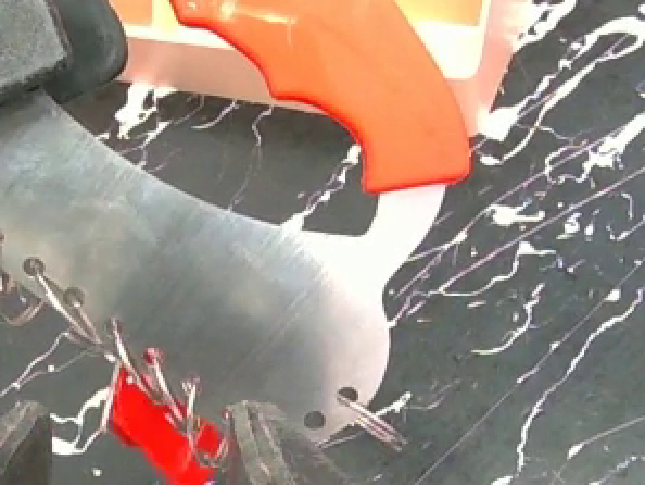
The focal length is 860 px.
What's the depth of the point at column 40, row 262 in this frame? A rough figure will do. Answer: 16 centimetres.
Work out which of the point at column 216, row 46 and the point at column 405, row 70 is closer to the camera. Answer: The point at column 405, row 70.
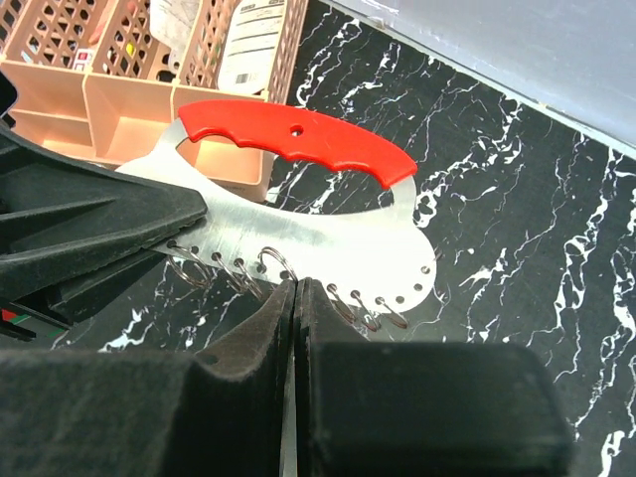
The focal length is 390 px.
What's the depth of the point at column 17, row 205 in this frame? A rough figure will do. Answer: 16 centimetres.
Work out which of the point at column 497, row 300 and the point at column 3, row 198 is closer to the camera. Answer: The point at column 3, row 198.
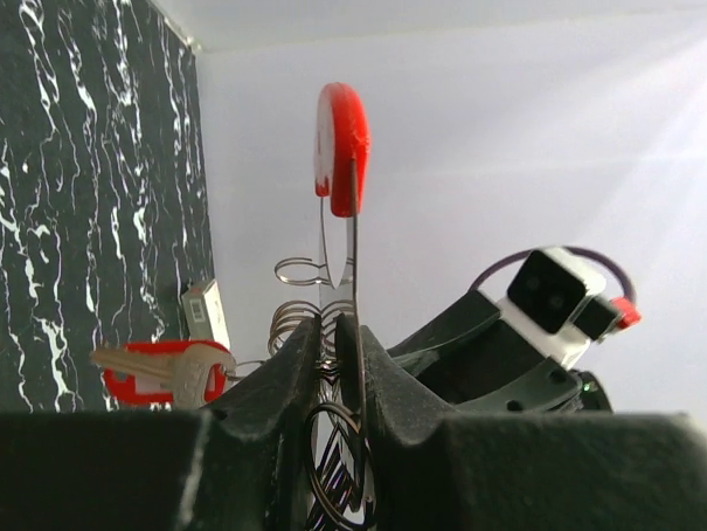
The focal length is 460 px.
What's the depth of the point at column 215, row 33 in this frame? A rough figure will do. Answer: 73 centimetres.
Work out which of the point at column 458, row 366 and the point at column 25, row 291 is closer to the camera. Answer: The point at column 458, row 366.
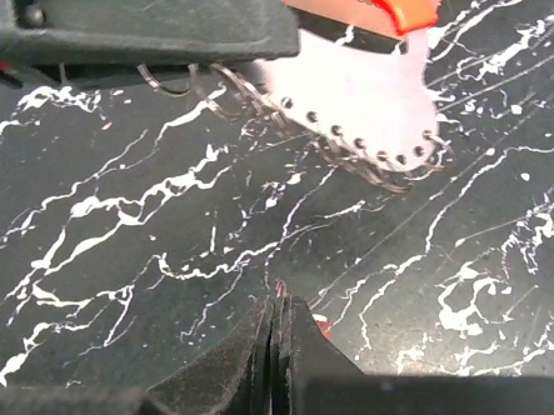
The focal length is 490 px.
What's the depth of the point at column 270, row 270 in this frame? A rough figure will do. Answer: 31 centimetres.
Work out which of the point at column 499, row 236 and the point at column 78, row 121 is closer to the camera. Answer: The point at column 499, row 236.
